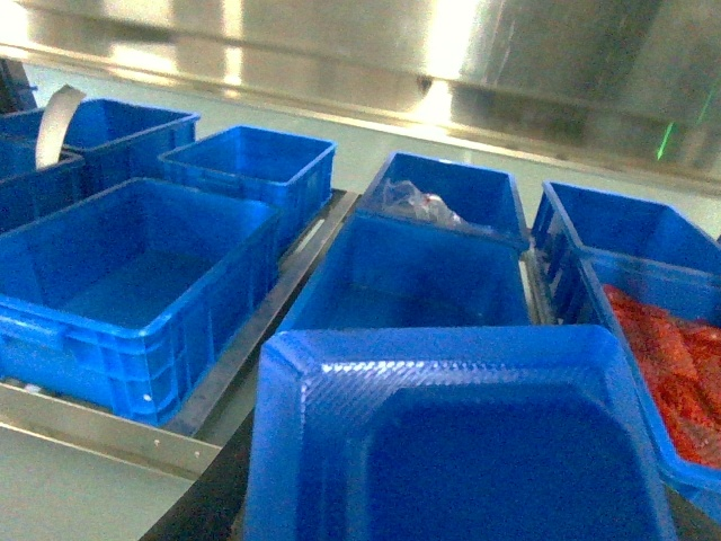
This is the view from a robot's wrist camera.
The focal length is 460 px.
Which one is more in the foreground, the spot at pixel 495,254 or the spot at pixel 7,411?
the spot at pixel 7,411
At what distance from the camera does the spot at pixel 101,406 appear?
about 618 mm
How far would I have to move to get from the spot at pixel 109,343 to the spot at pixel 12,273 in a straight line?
about 277 mm
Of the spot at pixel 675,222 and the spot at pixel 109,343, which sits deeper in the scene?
the spot at pixel 675,222
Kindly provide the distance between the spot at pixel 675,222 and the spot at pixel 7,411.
about 1427 mm
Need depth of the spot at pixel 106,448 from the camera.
about 635 mm
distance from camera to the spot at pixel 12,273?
about 668 mm
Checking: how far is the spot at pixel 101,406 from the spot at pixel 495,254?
about 695 mm
